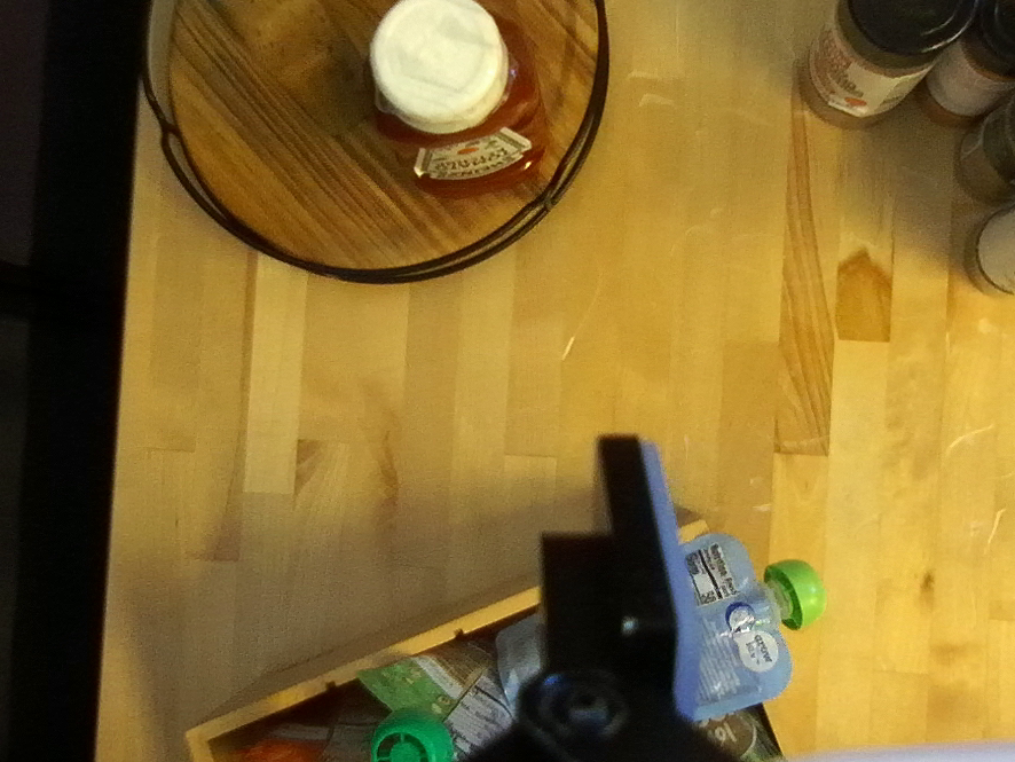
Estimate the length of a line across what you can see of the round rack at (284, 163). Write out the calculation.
Real span ≈ 25.0 cm
Edge pixels: (142, 88), (606, 24)
Span in the image = √((606 - 142)² + (88 - 24)²) = 468 px
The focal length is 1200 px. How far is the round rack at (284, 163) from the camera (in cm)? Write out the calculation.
Depth = focal length × real span / span in the image = 1200 × 25.0 / 468 = 64.1 cm
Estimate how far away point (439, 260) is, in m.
0.625
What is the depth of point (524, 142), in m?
0.563
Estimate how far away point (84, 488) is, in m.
0.906
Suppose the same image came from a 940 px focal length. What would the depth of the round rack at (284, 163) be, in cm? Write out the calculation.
Depth = focal length × real span / span in the image = 940 × 25.0 / 468 = 50.2 cm
